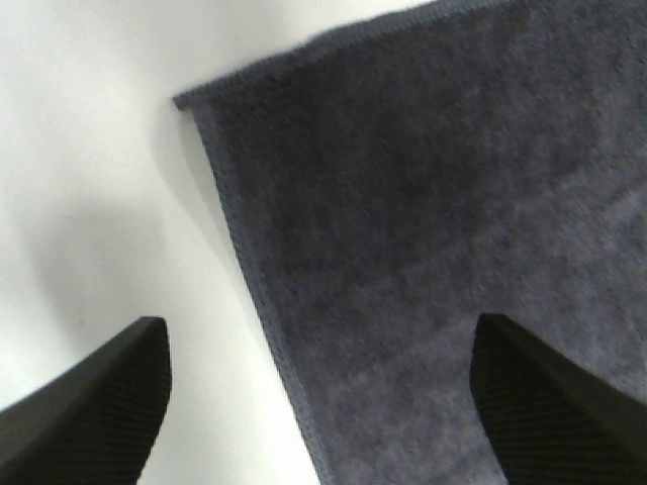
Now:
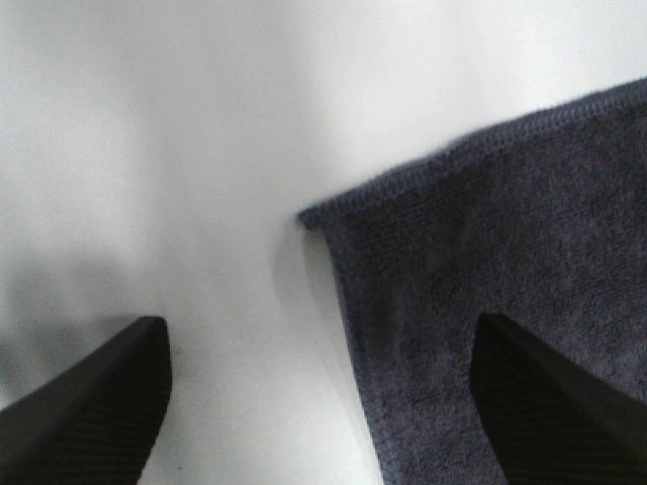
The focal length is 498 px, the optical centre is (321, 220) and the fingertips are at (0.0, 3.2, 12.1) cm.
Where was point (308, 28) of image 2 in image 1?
out of view
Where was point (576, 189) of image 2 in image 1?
[425, 84]
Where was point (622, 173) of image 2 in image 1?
[466, 70]
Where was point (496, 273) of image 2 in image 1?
[357, 157]
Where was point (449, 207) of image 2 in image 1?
[306, 94]
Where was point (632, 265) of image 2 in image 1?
[481, 154]
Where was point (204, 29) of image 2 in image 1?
out of view
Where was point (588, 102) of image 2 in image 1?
[433, 6]
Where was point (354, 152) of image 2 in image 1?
[217, 44]
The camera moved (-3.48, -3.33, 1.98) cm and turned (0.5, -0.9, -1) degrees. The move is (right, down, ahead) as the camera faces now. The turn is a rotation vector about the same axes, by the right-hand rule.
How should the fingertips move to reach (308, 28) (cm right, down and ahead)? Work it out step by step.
Same point in image 1: out of view, so can't triangulate
Depth by eye ≈ 11.9 cm
Right of the camera = (x - centre x) × depth / focal length = (308 - 321) × 11.9 / 498 = -0.3 cm
Down from the camera = (y - centre y) × depth / focal length = (28 - 220) × 11.9 / 498 = -4.6 cm
Offset = (right, down, depth) - fingertips = (-0.3, -4.6, 11.9) - (0.0, 3.2, 12.1) = (-0.3, -7.8, -0.2) cm
Between the fingers? no
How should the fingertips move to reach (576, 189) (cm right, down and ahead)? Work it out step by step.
Same point in image 1: (425, 84)
Lens distortion: small
With the camera's turn undone = (425, 84) rotated by (-0.5, 0.9, 1) degrees = (435, 90)
Disparity in x = 435 - 576 = -141 px
Pixels from centre = 435 - 321 = 114 px
Depth = (focal length × move right - pixels from centre × move ahead) / disparity = (498 × (-3.48) - 114 × 1.98) / (-141) = (-1733.04 - 225.72) / (-141) = -1958.76 / (-141) = 13.9 cm
Right of the camera = (x - centre x) × depth / focal length = (576 - 321) × 13.9 / 498 = 7.1 cm
Down from the camera = (y - centre y) × depth / focal length = (189 - 220) × 13.9 / 498 = -0.9 cm
Offset = (right, down, depth) - fingertips = (7.1, -0.9, 13.9) - (0.0, 3.2, 12.1) = (7.1, -4.1, 1.8) cm
Between the fingers? no
